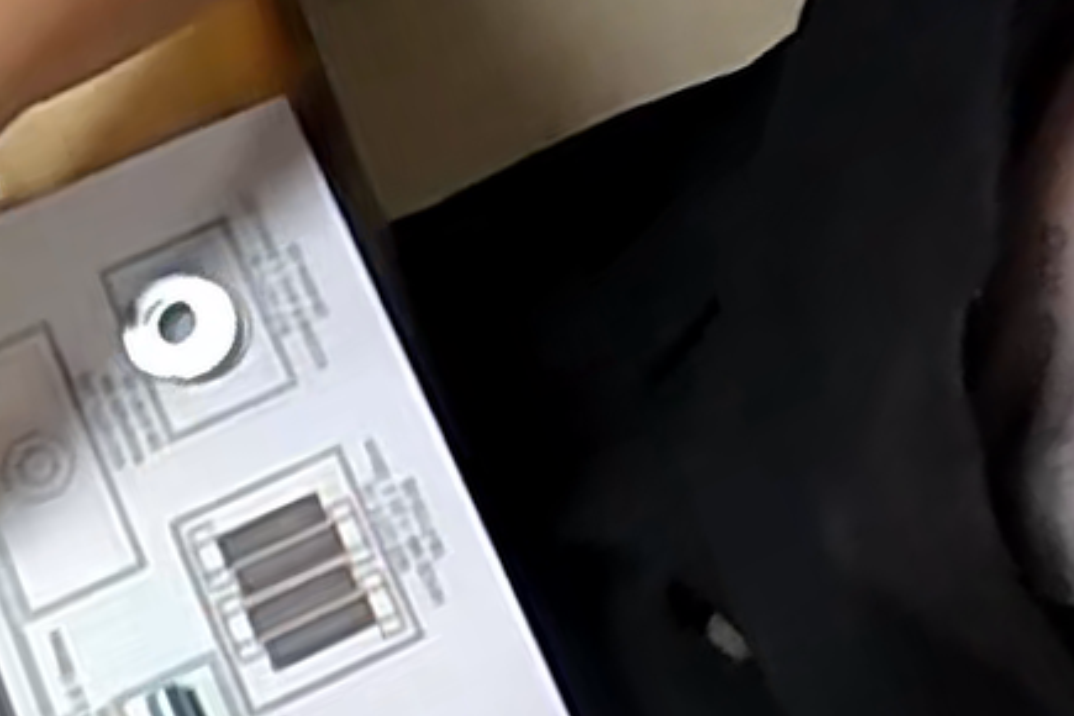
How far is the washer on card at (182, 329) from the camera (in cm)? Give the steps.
Edges: (122, 331), (245, 331)
True span ≈ 2.9 cm
Span in pixels = 245 − 122 = 123 px
Focal length ≈ 1700 px
Depth = focal length × true span ÷ span in pixels = 1700 × 2.9 ÷ 123 = 40.1 cm
